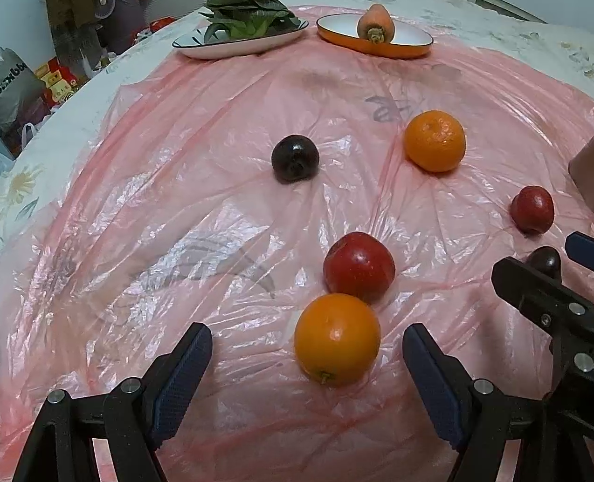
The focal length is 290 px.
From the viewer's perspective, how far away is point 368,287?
0.400ft

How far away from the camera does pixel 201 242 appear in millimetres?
144

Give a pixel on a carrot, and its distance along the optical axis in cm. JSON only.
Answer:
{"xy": [376, 37], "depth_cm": 26.9}

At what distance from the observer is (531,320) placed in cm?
7.9

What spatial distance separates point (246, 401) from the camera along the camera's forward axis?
10.3cm

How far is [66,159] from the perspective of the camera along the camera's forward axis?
20.3 cm

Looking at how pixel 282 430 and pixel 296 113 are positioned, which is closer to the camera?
pixel 282 430

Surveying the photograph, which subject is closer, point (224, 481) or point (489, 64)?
point (224, 481)

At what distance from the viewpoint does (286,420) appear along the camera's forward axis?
98 millimetres

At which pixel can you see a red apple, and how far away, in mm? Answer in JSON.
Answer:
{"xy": [359, 267], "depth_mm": 121}

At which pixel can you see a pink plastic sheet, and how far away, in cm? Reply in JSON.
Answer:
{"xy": [210, 225], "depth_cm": 14.9}

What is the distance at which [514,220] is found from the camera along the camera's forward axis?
145 millimetres

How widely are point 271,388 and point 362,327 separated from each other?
1.77 inches

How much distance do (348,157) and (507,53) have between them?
55.4 cm

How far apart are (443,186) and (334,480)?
175 mm

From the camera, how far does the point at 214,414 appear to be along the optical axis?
0.100 meters

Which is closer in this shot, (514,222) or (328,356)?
(328,356)

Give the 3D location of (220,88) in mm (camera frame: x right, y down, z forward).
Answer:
(-68, -136, 222)

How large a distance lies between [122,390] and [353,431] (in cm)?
8.6

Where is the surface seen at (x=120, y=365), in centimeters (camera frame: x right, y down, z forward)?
(-8.4, 5.8, 10.8)
